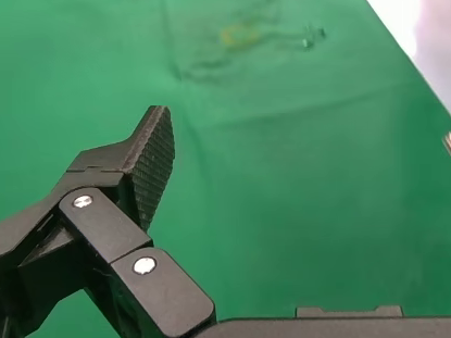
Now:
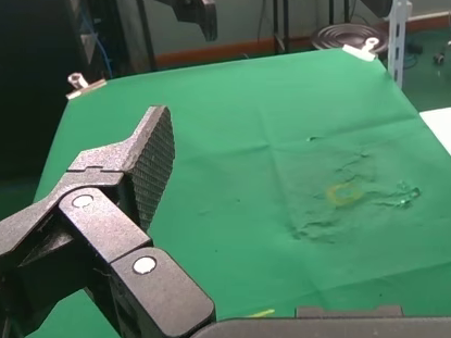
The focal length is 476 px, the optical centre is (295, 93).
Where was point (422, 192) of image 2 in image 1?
[327, 33]
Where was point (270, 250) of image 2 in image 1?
[146, 90]
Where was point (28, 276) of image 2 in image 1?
on the gripper
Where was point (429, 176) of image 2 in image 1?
[339, 20]
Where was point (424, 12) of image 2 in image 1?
out of view
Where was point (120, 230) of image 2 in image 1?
on the gripper
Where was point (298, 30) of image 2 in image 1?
out of view
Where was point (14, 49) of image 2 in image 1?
out of view
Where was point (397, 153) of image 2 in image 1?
out of view
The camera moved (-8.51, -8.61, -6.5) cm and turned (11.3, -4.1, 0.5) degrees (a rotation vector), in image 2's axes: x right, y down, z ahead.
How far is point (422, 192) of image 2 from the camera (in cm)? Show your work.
Match in image 1: (327, 33)
Lens distortion: small
Without the rotation = (327, 33) rotated by (-11.3, 4.1, -0.5) degrees = (361, 127)
Parallax in y = 127 - 192 = -65 px
Pixels from centre = 127 - 93 = 34 px
Depth = (focal length · move down - pixels from centre · move ahead) / parallax = (476 · (-8.61) - 34 · (-6.5)) / (-65) = (-4098.36 - (-221)) / (-65) = -3877.36 / (-65) = 59.7 cm
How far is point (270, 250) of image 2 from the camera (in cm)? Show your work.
Match in image 1: (146, 90)
Lens distortion: small
Without the rotation = (146, 90) rotated by (-11.3, 4.1, -0.5) degrees = (181, 185)
Parallax in x = 181 - 270 = -89 px
Pixels from centre = 181 - 295 = -114 px
Depth = (focal length · move right - pixels from centre · move ahead) / parallax = (476 · (-8.51) - (-114) · (-6.5)) / (-89) = (-4050.76 - 741) / (-89) = -4791.76 / (-89) = 53.8 cm
